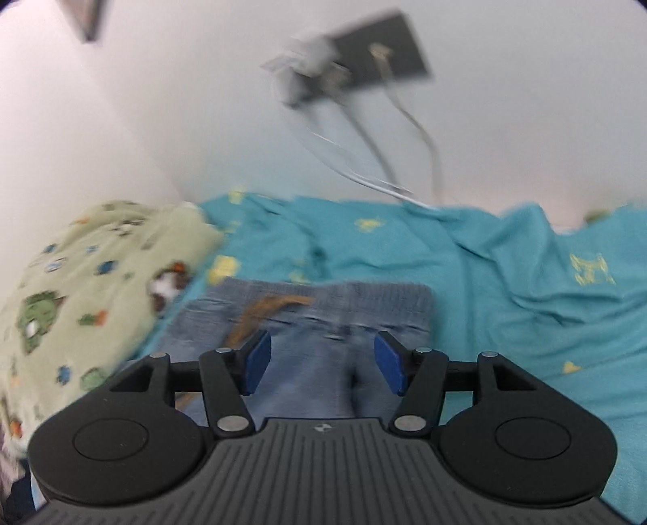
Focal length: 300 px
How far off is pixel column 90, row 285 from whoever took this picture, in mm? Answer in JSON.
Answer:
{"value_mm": 549}
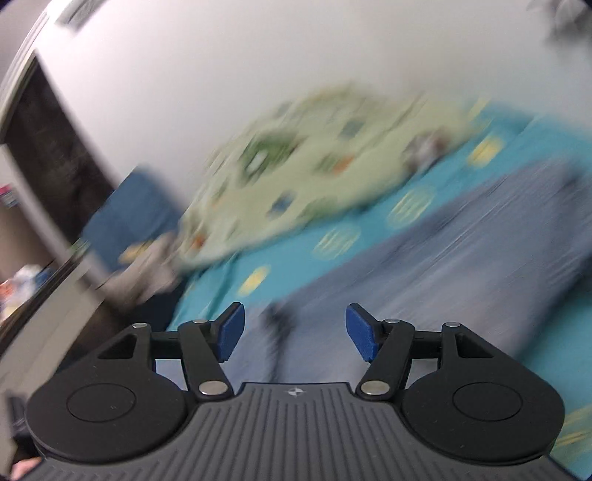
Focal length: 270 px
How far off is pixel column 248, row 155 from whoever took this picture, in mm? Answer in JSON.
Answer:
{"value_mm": 783}
